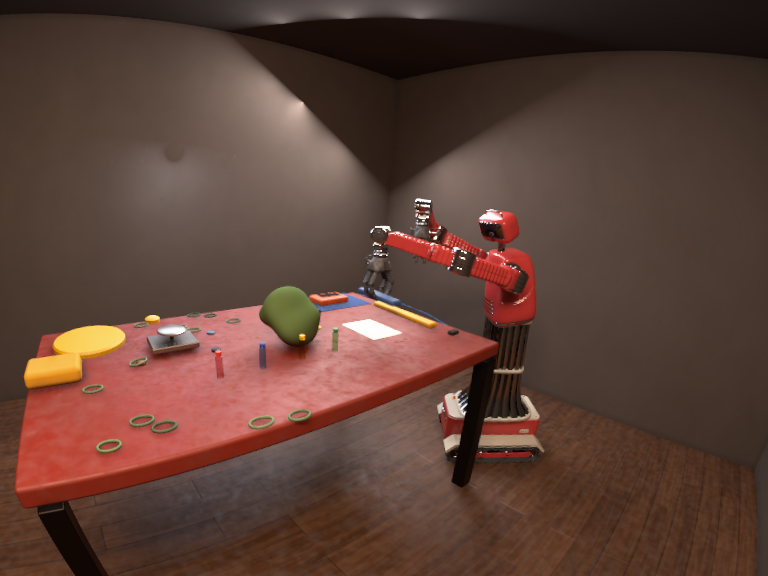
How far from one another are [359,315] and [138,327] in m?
1.019

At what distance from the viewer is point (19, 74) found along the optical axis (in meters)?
1.299

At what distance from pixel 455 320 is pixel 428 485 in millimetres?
1737

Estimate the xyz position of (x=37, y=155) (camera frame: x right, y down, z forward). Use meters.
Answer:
(-2.131, -0.815, 1.556)

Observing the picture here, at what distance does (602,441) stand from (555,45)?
2663 mm

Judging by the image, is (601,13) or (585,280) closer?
(601,13)

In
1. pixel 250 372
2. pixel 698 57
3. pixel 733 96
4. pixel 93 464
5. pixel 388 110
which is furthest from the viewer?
pixel 388 110

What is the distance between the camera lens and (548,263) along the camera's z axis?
2.553 m

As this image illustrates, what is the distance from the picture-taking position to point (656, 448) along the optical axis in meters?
1.862

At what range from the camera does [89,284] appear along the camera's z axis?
1985 mm

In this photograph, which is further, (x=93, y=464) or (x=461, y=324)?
(x=461, y=324)

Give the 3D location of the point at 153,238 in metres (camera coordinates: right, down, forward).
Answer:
(-1.564, -0.336, 2.250)

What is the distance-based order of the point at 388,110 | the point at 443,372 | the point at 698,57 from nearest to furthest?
1. the point at 443,372
2. the point at 698,57
3. the point at 388,110

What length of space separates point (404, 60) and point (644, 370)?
301.5 centimetres

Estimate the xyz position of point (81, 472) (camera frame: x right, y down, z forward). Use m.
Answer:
(-0.627, 0.382, 0.549)

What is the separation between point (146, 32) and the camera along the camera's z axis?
1.806 meters

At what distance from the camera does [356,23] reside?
2.163m

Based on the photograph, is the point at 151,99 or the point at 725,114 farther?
the point at 151,99

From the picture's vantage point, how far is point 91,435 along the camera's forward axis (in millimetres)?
671

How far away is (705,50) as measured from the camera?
143.1 cm

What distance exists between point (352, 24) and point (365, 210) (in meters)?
1.703

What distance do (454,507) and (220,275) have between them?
2204 millimetres

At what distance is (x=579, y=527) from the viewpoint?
1.335 metres
